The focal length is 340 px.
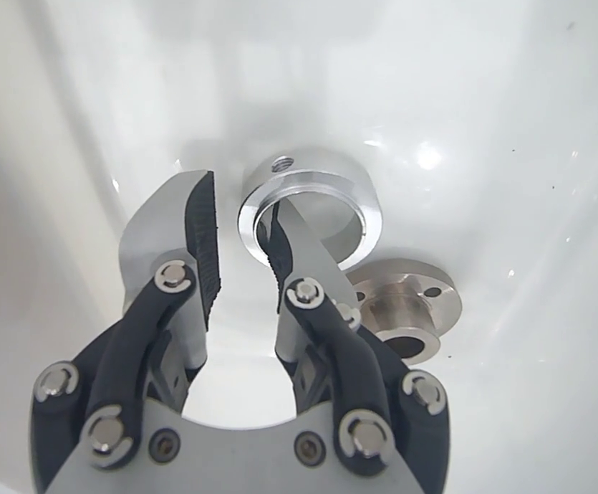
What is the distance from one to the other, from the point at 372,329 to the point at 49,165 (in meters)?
0.144

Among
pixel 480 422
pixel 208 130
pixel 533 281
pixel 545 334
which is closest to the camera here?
pixel 208 130

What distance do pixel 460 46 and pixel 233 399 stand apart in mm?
237

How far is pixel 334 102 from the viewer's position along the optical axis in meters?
0.105

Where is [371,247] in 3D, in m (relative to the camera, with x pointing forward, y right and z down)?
(0.131, 0.026, 0.000)

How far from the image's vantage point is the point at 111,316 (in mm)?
177

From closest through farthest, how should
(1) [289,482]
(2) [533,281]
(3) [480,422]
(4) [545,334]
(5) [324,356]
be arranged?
(1) [289,482] < (5) [324,356] < (2) [533,281] < (4) [545,334] < (3) [480,422]

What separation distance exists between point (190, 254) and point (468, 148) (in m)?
0.095

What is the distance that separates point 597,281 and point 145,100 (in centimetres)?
19.4

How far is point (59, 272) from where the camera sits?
147 millimetres

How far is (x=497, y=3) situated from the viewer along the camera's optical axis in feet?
0.291

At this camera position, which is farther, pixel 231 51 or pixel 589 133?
pixel 589 133

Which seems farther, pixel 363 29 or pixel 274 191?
pixel 274 191

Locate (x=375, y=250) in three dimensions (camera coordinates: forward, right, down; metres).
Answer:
(0.149, 0.031, 0.001)

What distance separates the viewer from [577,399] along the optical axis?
232mm

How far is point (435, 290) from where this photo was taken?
0.154 meters

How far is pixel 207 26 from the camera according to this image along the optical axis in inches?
3.42

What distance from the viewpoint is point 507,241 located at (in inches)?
5.76

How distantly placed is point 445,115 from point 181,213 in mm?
86

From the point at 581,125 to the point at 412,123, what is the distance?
0.171ft

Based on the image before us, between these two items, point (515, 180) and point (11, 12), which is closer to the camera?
point (11, 12)

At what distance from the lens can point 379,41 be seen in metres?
0.093

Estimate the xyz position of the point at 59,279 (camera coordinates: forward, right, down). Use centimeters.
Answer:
(14.7, -11.3, 1.7)
